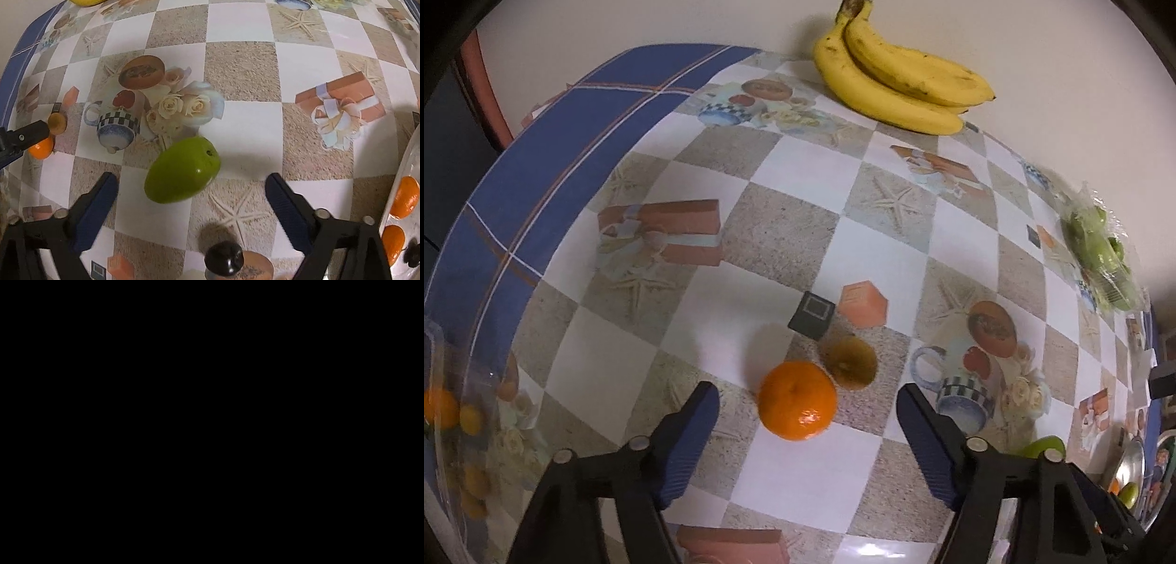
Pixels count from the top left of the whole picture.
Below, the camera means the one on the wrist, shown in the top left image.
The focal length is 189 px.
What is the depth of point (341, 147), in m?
0.116
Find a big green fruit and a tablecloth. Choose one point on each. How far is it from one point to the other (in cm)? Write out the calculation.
Big green fruit: at (182, 169), depth ≈ 11.2 cm
Tablecloth: at (239, 70), depth ≈ 15.7 cm
Offset across the image ≈ 8.8 cm
Depth offset = 15.7 - 11.2 = 4.5 cm
Total distance = sqrt(offset across the image^2 + depth offset^2) = sqrt(8.8^2 + 4.5^2) = 9.9 cm
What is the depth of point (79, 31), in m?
0.251
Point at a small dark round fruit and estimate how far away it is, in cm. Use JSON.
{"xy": [223, 254], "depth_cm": 10.0}
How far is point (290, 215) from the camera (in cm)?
7.4
